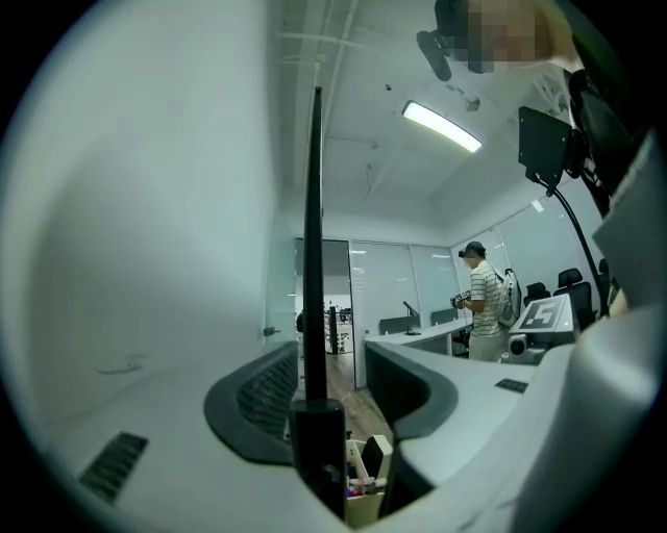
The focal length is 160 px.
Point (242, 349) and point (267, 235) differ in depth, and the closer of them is point (242, 349).
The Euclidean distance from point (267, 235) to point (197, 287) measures 121.1 cm.
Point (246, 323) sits 94.1 cm from the camera.
